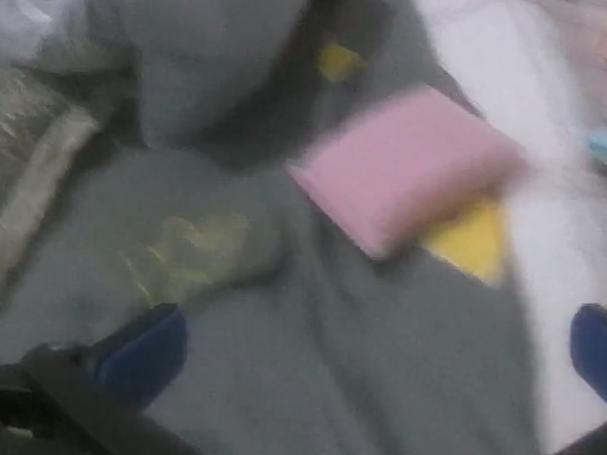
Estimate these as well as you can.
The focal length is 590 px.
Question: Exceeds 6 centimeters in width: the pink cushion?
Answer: yep

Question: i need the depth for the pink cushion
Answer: 31.1 centimeters

